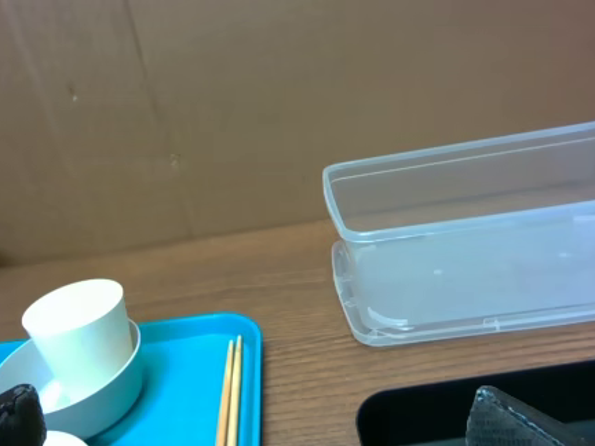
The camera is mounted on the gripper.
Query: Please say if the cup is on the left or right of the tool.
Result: Left, as far as I can tell.
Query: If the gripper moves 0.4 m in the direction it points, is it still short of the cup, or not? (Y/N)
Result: N
